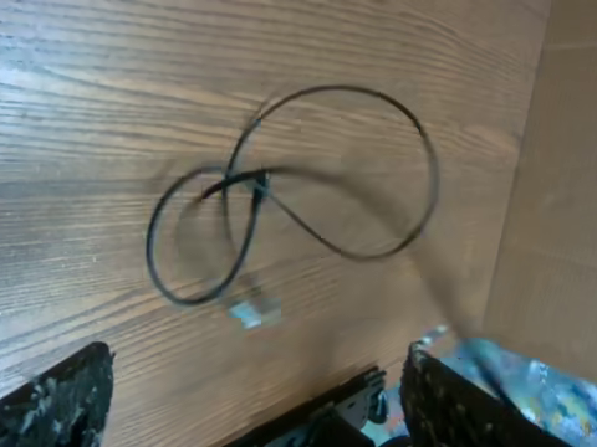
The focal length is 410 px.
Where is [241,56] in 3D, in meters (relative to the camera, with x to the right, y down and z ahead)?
(-0.049, -0.142, 0.339)

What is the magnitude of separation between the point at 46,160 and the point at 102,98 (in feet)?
0.187

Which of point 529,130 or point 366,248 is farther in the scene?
point 529,130

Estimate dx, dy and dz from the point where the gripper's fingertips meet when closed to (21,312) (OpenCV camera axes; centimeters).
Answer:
(-18.1, 2.8, 16.6)

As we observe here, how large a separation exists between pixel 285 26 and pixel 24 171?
251mm

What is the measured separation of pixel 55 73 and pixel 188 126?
0.101m

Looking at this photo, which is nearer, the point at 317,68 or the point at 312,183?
the point at 317,68

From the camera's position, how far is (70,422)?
74 millimetres

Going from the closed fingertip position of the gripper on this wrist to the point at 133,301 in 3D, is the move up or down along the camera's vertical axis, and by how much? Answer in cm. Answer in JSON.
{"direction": "down", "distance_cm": 3.0}

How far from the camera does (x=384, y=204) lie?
1.776 ft

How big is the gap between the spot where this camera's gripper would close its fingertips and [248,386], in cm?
37.6

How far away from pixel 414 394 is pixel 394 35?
47.2cm

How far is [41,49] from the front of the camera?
0.236 meters

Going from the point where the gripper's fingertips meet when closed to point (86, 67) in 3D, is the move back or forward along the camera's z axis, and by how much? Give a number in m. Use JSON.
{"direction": "forward", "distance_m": 0.162}

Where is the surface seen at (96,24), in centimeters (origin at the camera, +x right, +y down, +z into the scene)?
(-13.4, -13.2, 25.5)

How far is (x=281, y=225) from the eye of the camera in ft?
1.371

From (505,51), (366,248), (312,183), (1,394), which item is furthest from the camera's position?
(505,51)

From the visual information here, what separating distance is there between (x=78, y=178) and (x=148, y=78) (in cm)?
8.8

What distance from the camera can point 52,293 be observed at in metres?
0.273

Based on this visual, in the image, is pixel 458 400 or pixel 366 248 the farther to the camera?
pixel 366 248

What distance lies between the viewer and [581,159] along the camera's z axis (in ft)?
2.516

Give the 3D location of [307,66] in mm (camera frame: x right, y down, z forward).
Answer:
(8, -153, 394)

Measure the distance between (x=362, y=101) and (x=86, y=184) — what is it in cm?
31.2

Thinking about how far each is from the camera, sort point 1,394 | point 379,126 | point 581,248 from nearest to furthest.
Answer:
point 1,394, point 379,126, point 581,248

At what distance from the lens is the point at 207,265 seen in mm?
362

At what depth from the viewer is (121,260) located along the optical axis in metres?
0.304

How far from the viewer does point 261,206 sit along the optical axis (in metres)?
0.393
